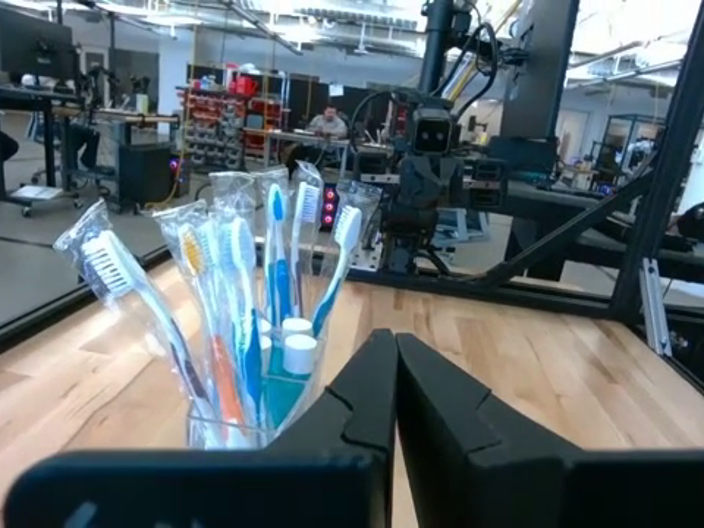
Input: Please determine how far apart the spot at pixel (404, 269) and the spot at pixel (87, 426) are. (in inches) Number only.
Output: 15.7
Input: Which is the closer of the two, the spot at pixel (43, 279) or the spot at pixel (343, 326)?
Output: spot at pixel (343, 326)
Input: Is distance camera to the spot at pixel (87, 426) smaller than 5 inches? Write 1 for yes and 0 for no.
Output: 0
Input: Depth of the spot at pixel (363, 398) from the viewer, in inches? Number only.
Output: 2.9
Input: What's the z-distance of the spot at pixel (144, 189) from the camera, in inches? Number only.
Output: 128.4
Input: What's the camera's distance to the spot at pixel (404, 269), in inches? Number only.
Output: 23.9
